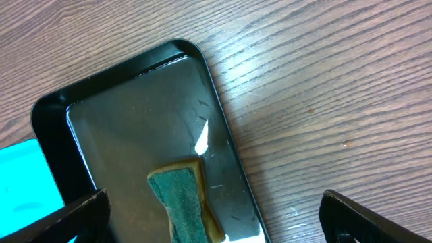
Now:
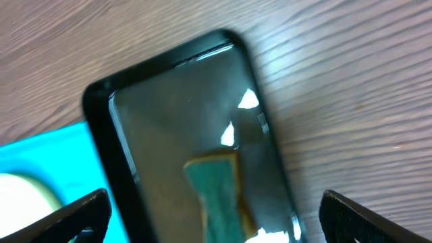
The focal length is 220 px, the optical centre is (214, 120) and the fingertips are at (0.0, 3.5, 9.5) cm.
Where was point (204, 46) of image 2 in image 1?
[163, 55]
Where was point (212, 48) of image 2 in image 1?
[171, 58]
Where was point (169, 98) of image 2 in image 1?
[130, 109]
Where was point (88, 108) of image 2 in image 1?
[38, 123]
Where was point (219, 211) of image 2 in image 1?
[183, 220]
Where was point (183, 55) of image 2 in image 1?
[143, 65]
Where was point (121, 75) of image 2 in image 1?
[77, 86]
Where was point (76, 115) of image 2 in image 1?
[28, 131]
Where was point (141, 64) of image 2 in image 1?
[99, 74]
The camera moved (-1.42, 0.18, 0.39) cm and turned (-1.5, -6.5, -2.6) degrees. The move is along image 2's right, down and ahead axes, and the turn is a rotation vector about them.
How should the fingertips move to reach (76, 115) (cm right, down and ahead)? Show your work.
In image 1: (28, 131)
Lens distortion: small
Without the rotation = (28, 131) rotated by (1.5, 6.5, 2.6) degrees = (67, 117)
Shift in x = 67 - 76 = -9 px, too small to triangulate
Depth by eye: about 28.4 cm
Right of the camera: about -18.0 cm
Down from the camera: about -0.6 cm
From the fingertips = (right, down, depth) - fingertips = (-18.0, -0.6, 28.4) - (0.0, 3.5, 9.5) = (-18.0, -4.1, 18.9) cm
Would closing now pinch that exact spot? no
